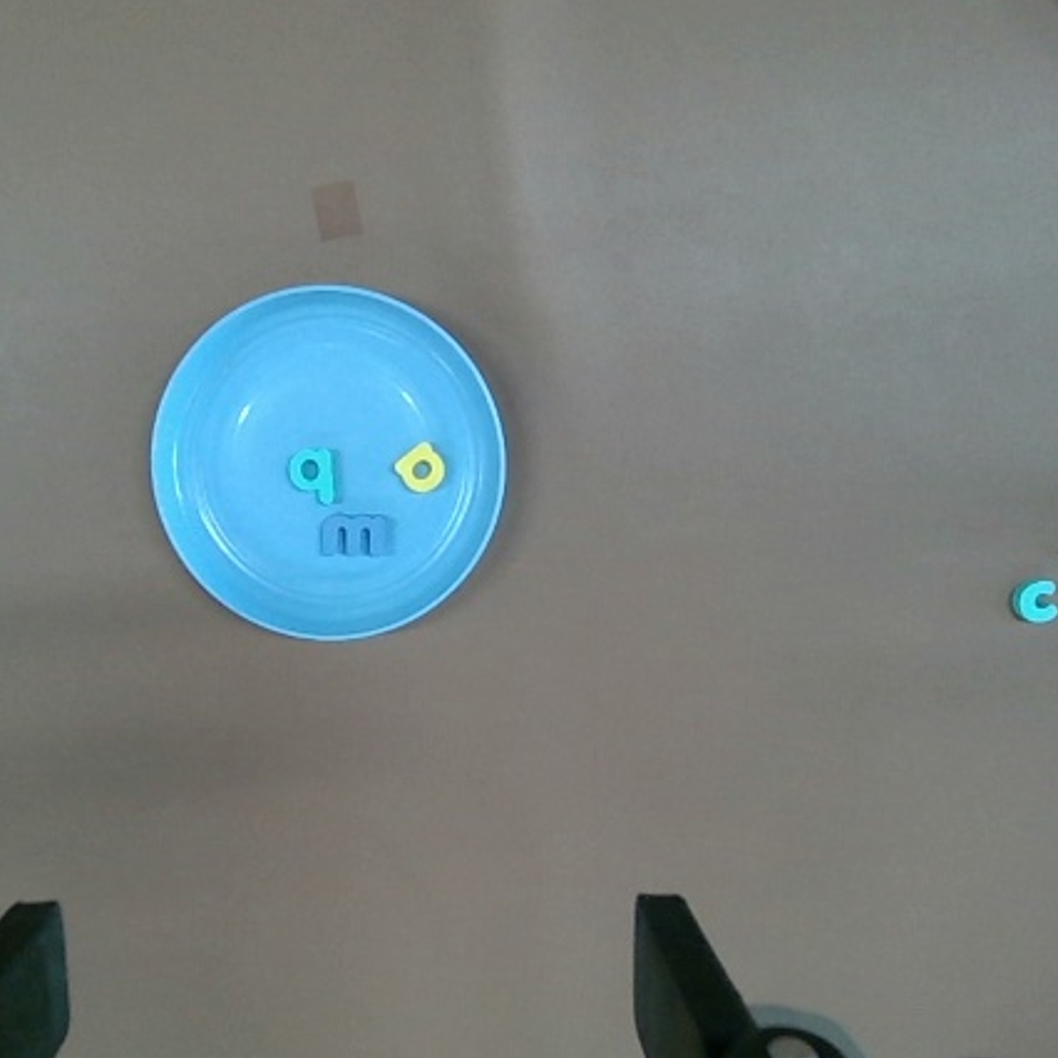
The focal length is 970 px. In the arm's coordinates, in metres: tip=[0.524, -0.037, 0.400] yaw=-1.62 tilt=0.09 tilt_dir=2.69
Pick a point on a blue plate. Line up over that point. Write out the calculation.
Blue plate: at (326, 428)
Where the gripper would land: (421, 542)
Gap right in the image ≈ -0.053 m
Gap up in the image ≈ 0.067 m
Image right, in the arm's axes = (cos(yaw), sin(yaw)) = (cos(-1.62), sin(-1.62)) = (-0.049, -0.999)
Image up, in the arm's axes = (-sin(yaw), cos(yaw)) = (0.999, -0.049)
Move = gap right · image right + gap up · image up = -0.053 · (-0.049, -0.999) + 0.067 · (0.999, -0.049) = (0.070, 0.050) m
Goal = tip + move = (0.524, -0.037) + (0.070, 0.050) = (0.594, 0.013) m
Length of the move = √(0.070² + 0.050²) = 0.086 m
Lined up already (within 0.02 m)? 0.086 ≥ 0.02, so no
